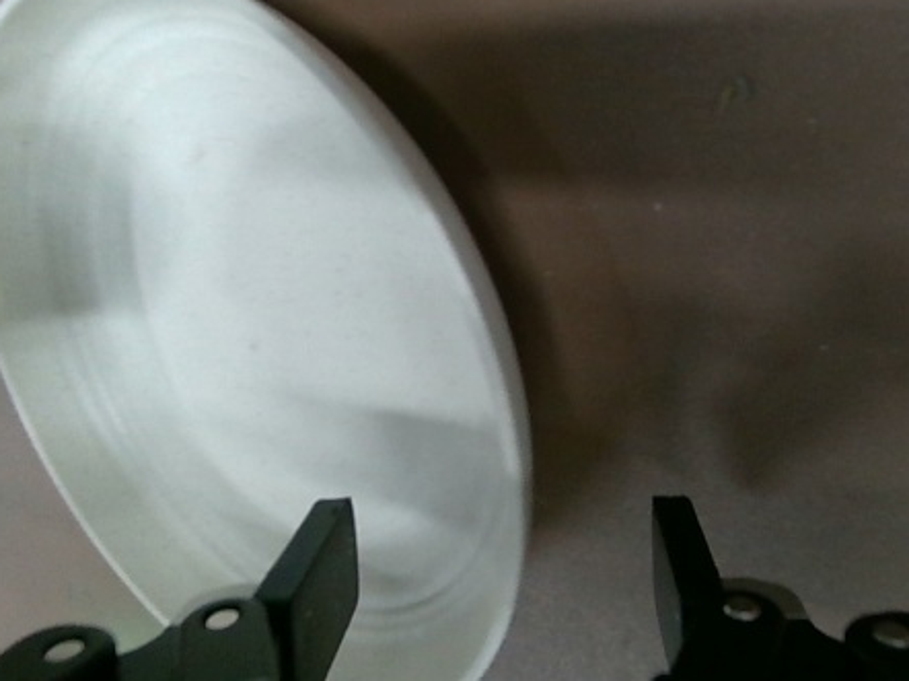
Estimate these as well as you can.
> How far is the plate near <249, 328> displaced sideways from the gripper fingers?
Left by 7.2 cm
> how much further does the gripper need to advance to be level with the plate near <249, 328>
Roughly 5.7 cm
